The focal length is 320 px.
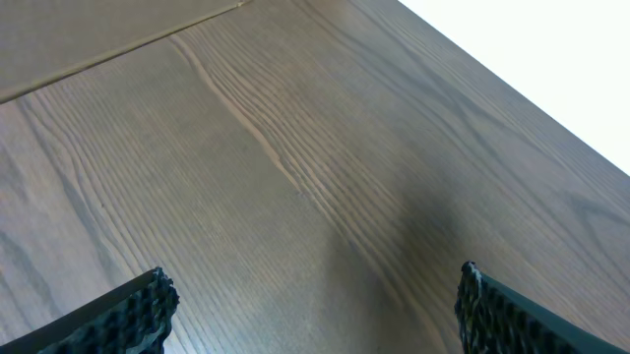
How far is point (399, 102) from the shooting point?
1.390 ft

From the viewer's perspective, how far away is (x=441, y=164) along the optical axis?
0.387 m

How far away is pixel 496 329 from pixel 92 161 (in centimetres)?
38.4

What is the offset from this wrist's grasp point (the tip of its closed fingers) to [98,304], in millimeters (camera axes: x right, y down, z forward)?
(-49, -5, -23)

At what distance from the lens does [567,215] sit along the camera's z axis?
0.376 meters

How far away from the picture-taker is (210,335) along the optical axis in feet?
0.903

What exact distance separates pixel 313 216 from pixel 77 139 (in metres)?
0.270

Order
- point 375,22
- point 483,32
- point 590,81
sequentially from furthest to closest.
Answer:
point 375,22, point 483,32, point 590,81

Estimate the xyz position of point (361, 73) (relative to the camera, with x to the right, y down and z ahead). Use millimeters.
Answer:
(62, -144, 440)

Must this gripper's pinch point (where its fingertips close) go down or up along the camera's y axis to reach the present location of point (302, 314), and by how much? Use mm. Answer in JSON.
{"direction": "down", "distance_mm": 91}

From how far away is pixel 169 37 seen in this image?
42.7 centimetres

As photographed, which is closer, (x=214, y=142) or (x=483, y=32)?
(x=214, y=142)

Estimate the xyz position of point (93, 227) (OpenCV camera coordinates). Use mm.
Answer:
(-215, 48, 304)

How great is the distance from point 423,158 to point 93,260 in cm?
36.3

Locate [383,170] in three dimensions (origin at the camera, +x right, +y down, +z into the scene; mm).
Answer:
(77, -8, 373)

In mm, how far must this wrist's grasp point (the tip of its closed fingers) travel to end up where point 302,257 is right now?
225

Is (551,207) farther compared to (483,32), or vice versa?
(483,32)

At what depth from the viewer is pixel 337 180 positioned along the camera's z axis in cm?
35.9

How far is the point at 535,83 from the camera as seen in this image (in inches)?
17.38

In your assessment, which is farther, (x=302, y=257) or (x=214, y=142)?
(x=214, y=142)

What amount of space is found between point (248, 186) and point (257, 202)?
0.068 feet

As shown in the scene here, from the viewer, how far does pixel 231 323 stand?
0.282 meters

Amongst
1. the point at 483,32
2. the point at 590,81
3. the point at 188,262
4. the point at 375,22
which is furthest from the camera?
the point at 375,22

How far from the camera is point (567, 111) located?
0.429 meters

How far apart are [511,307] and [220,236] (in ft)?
0.915

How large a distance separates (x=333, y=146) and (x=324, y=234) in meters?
0.109

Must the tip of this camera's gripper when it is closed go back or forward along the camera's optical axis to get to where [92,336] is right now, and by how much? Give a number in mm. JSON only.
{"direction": "back", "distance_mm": 28}
